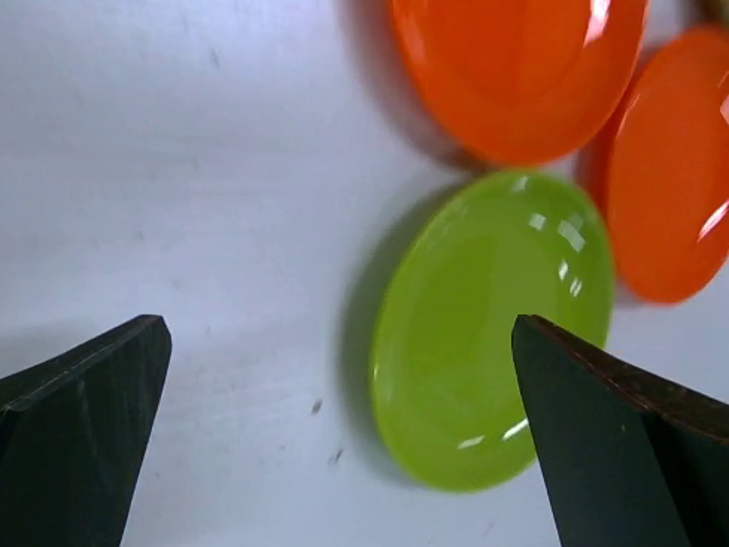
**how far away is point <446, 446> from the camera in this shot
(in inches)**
10.5 in.

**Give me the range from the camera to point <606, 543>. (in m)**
0.097 m.

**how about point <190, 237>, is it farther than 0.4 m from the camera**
No.

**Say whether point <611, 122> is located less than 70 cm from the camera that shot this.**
Yes.

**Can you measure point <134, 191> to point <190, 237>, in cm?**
2.3 cm.

